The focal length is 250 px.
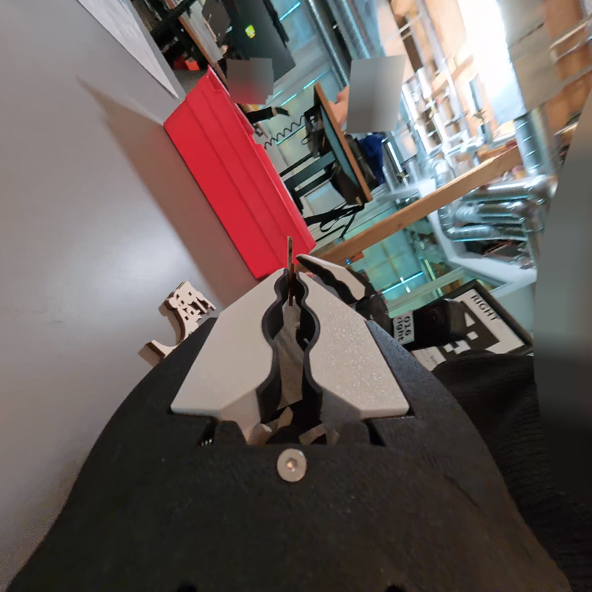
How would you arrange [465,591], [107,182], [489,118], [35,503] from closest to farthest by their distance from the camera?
1. [465,591]
2. [35,503]
3. [107,182]
4. [489,118]

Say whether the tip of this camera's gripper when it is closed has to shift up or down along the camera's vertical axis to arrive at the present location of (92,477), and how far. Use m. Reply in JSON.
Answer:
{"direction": "down", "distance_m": 0.052}

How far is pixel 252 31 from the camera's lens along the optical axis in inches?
176.32

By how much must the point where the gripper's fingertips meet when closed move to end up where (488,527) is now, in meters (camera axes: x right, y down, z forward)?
(0.033, 0.054, -0.110)

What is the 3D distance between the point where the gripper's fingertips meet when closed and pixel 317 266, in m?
0.098

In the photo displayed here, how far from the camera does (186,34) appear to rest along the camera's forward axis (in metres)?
2.116

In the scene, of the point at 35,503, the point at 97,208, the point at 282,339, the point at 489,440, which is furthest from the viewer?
the point at 282,339

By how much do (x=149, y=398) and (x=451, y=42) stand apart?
196.96 inches

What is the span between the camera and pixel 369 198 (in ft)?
5.371

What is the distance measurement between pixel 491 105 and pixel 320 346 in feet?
10.997

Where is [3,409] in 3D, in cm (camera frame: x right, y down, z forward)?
(-11.0, 4.3, 9.4)

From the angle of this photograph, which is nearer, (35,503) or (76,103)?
(35,503)

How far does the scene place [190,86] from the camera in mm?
2570

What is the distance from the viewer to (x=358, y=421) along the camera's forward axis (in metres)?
0.062

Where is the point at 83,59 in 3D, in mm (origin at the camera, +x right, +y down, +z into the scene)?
(-222, -247, 260)

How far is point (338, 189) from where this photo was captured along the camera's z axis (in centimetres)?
236.6

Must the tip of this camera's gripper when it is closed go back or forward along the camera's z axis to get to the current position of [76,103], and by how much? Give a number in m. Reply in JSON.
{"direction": "forward", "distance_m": 0.065}

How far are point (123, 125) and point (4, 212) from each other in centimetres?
20.5

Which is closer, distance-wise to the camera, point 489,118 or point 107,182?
point 107,182

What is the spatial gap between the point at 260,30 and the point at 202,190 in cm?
643.8

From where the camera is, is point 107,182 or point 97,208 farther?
point 107,182

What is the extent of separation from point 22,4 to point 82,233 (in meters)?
0.241

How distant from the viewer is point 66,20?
0.267 metres

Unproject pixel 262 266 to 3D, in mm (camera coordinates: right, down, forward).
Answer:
(-53, -47, 394)

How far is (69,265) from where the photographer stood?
143 millimetres

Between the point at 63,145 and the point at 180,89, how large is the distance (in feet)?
1.758

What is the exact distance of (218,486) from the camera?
47 mm
